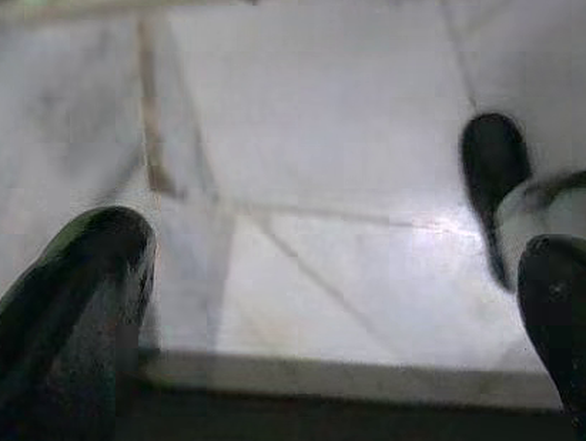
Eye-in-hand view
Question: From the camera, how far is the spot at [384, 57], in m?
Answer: 0.612 metres

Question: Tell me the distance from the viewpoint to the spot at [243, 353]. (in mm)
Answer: 733 millimetres

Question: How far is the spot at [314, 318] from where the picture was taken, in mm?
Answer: 694 millimetres

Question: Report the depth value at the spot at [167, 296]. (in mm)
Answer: 748 millimetres

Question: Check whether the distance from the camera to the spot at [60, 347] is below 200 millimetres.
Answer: yes

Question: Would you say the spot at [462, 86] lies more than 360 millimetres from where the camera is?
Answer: yes

